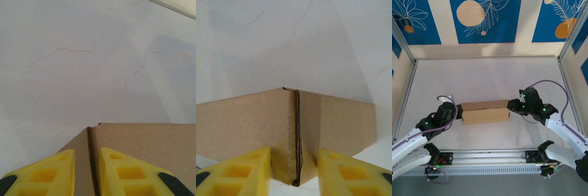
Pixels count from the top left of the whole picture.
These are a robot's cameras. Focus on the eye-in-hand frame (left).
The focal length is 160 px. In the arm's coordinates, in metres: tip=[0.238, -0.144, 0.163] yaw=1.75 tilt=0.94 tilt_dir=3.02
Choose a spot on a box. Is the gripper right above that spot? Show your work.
Box: pixel (150, 151)
Where the gripper would land: (86, 157)
Gap right in the image ≈ 0.047 m
Gap up in the image ≈ 0.005 m
Image right, in the arm's axes = (cos(yaw), sin(yaw)) = (cos(1.75), sin(1.75)) = (-0.178, 0.984)
Image up, in the arm's axes = (-sin(yaw), cos(yaw)) = (-0.984, -0.178)
Move = gap right · image right + gap up · image up = 0.047 · (-0.178, 0.984) + 0.005 · (-0.984, -0.178) = (-0.013, 0.045) m
Target = tip + move = (0.238, -0.144) + (-0.013, 0.045) = (0.225, -0.099) m
Length of the move = √((-0.013)² + 0.045²) = 0.047 m
Lined up (within 0.02 m)? 0.047 ≥ 0.02, so no
